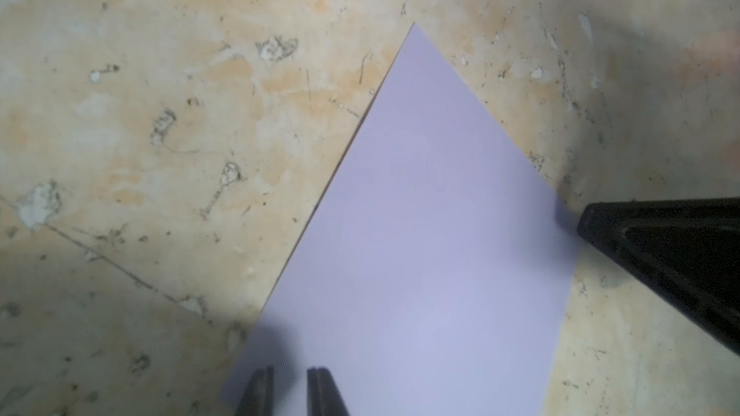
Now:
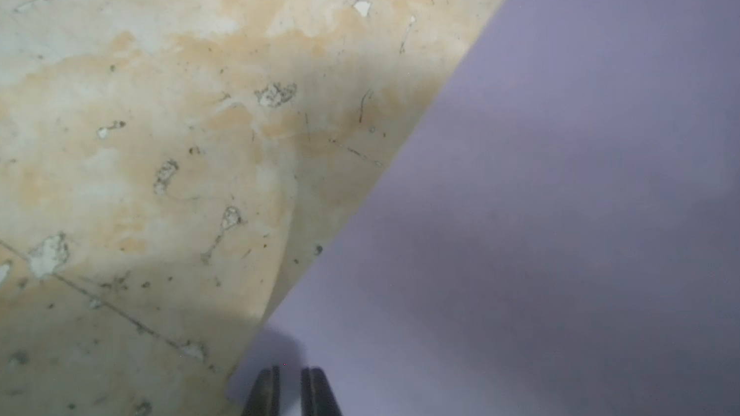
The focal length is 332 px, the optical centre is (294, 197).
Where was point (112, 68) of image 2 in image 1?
[104, 6]
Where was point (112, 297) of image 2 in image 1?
[108, 250]
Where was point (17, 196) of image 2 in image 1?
[2, 139]
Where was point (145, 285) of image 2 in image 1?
[142, 239]
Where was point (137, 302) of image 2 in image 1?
[135, 256]
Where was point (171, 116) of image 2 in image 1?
[168, 63]
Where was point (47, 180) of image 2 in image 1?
[35, 124]
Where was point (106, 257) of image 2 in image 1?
[101, 208]
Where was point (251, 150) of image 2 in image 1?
[251, 105]
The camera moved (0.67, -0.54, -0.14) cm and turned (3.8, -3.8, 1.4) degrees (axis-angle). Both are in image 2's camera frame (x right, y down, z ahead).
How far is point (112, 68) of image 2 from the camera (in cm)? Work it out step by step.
Match in image 1: (104, 6)
Lens distortion: small, but non-square pixels can throw off triangulation
Depth ≈ 9.3 cm
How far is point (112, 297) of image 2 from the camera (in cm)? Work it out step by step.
Match in image 1: (108, 250)
Lens distortion: small
With the camera's turn undone = (108, 250) rotated by (-3.8, 3.8, -1.4) degrees = (135, 275)
Disparity in x = 135 - 112 = 23 px
Pixels from centre = 135 - 294 = -159 px
Depth = (focal length · move right - pixels from centre · move ahead) / disparity = (332 · 0.67 - (-159) · (-0.14)) / 23 = (222.44 - 22.26) / 23 = 200.18 / 23 = 8.7 cm
